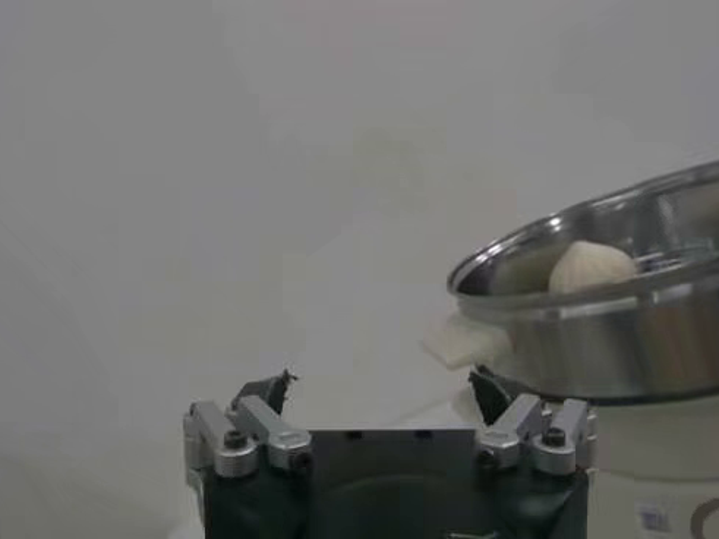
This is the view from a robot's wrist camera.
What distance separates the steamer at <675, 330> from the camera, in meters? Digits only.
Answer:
0.259
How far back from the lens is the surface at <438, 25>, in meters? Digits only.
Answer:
0.608
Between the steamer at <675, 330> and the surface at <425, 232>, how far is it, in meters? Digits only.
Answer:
0.413
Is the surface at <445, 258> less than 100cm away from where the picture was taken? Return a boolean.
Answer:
True
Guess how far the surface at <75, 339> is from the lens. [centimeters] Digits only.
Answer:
60.1
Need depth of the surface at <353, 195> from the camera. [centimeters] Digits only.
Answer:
63.2
